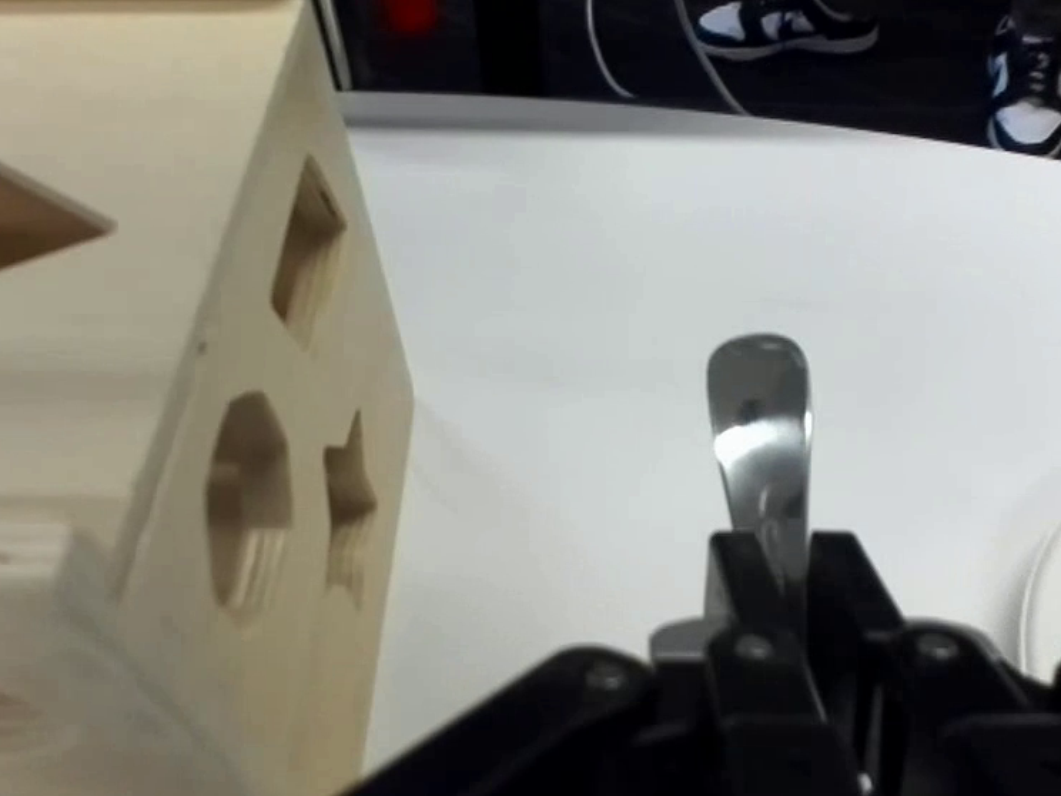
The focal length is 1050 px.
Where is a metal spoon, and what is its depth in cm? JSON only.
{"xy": [760, 415], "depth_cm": 18.9}
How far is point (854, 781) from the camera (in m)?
0.096
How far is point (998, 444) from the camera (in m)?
0.297
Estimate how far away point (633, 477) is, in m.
0.293
